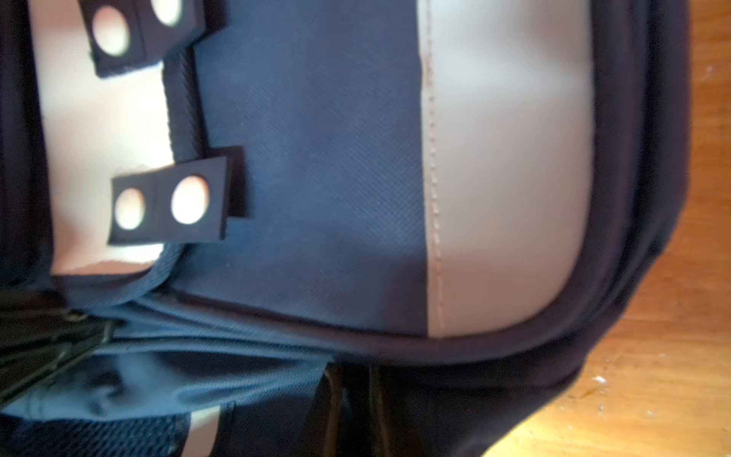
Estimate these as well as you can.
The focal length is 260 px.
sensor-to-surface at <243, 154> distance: 8.0 centimetres
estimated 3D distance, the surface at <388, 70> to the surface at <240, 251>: 6.7 centimetres
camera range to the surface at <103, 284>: 9.0 centimetres
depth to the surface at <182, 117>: 8.1 centimetres
